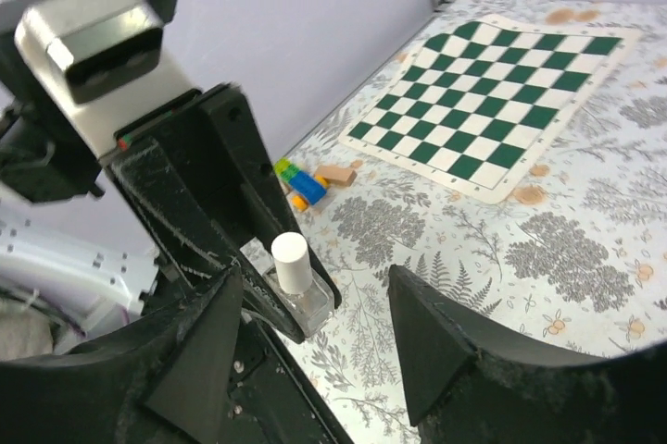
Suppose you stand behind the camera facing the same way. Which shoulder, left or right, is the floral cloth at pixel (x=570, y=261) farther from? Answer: Left.
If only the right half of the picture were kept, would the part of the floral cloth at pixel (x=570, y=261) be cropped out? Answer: No.
